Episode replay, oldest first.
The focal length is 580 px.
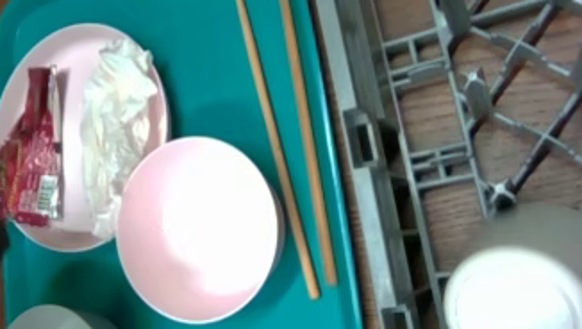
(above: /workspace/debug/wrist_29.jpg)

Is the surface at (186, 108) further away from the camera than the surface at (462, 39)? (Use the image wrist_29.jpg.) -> Yes
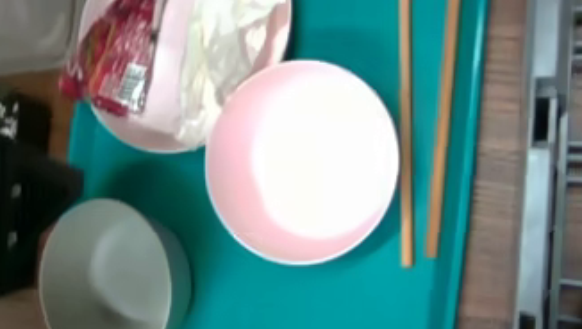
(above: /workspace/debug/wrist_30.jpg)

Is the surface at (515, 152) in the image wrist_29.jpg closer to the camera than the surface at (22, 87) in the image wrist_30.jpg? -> Yes
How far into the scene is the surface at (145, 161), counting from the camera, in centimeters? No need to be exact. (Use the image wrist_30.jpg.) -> 44 centimeters
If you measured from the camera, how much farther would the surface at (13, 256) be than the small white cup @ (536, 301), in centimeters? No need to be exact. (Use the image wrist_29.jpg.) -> 23 centimeters
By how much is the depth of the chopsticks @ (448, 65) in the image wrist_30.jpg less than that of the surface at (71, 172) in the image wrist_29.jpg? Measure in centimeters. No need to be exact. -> 11 centimeters
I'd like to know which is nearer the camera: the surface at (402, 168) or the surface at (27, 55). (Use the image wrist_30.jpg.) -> The surface at (402, 168)
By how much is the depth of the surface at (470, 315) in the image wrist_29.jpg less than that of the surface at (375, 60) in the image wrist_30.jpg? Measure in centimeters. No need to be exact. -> 12 centimeters
